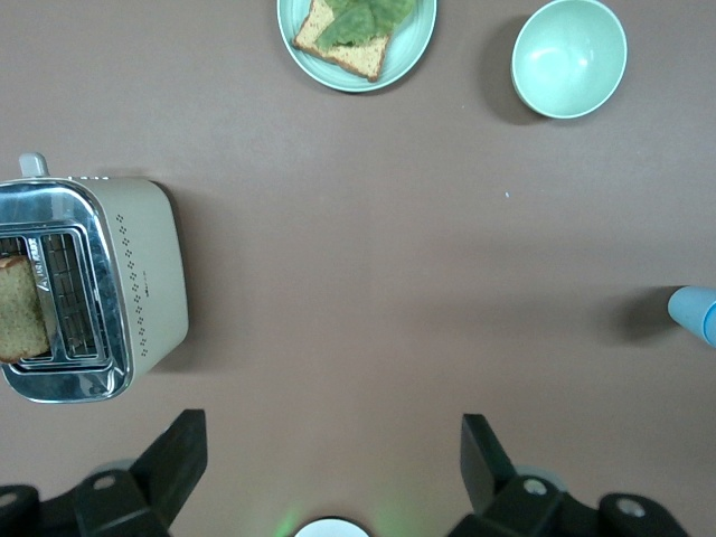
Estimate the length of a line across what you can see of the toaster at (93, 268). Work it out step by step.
True span ≈ 25.4 cm
Opposite edges: (91, 177), (96, 400)
Span in pixels = √((96 − 91)² + (400 − 177)²) = 223 px
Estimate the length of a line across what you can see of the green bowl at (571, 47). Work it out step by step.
True span ≈ 13.3 cm
Opposite edges: (512, 59), (625, 59)
Span in pixels = 625 − 512 = 113 px
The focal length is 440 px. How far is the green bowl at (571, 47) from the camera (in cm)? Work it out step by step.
Depth = focal length × true span ÷ span in pixels = 440 × 13.3 ÷ 113 = 51.8 cm
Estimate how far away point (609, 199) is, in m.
0.60
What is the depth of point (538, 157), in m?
0.59
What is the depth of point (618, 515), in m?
0.09
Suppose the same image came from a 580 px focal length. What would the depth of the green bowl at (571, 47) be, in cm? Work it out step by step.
Depth = focal length × true span ÷ span in pixels = 580 × 13.3 ÷ 113 = 68.3 cm
